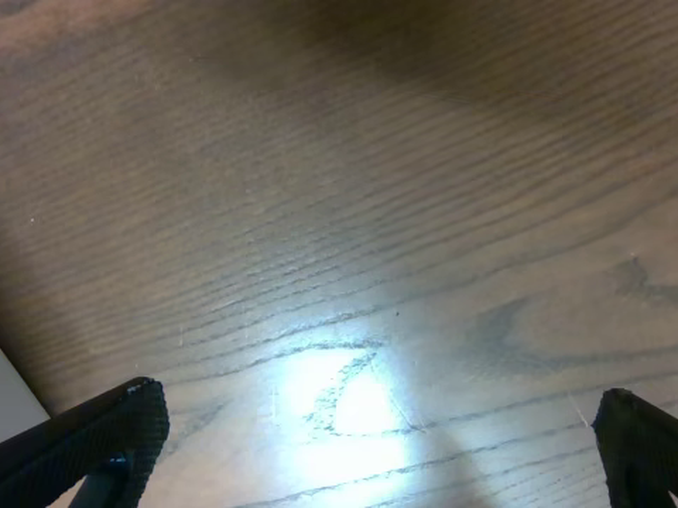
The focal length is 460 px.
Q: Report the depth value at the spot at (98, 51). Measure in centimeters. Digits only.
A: 20.8
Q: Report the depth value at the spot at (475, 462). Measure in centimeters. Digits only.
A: 23.6
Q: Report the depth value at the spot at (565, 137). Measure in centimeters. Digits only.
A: 19.8
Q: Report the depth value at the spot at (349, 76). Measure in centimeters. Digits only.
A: 20.1
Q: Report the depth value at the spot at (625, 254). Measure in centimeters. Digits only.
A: 20.6
